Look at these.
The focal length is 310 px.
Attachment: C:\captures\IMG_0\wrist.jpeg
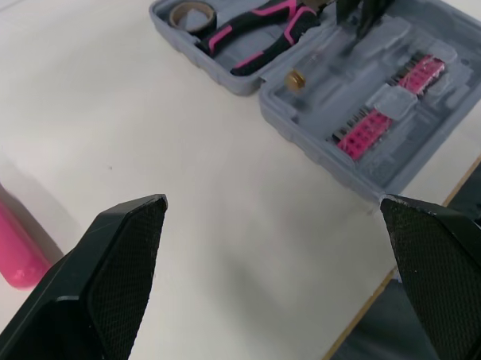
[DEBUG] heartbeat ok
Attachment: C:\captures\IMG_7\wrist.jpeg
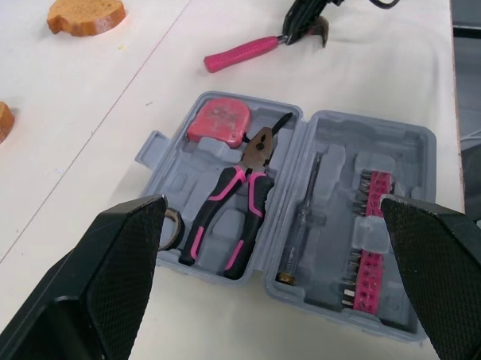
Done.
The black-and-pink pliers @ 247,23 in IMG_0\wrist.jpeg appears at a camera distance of 26.5 cm.
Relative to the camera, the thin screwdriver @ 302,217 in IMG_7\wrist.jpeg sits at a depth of 27.2 cm.
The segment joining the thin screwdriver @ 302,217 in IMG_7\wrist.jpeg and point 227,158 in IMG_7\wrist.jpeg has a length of 9.6 cm.
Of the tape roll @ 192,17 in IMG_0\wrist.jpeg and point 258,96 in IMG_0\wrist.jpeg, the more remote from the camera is the tape roll @ 192,17 in IMG_0\wrist.jpeg.
